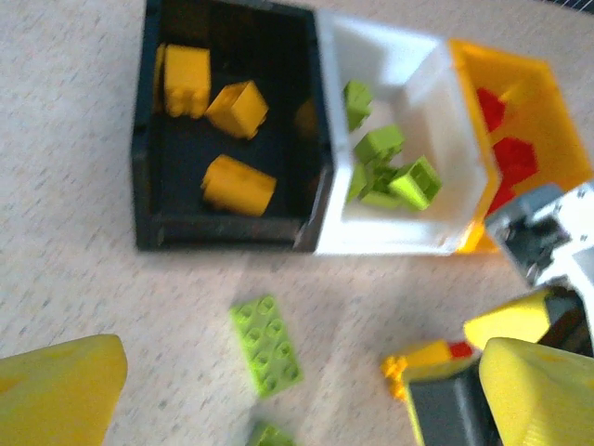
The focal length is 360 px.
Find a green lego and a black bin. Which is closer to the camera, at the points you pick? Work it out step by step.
Green lego: pixel (265, 346), depth ~ 24.4 cm
Black bin: pixel (144, 186), depth ~ 20.4 cm
Depths: 20.4 < 24.4
Closer: black bin
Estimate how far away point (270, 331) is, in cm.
24.6
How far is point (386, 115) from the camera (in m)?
0.361
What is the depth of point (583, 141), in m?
0.452
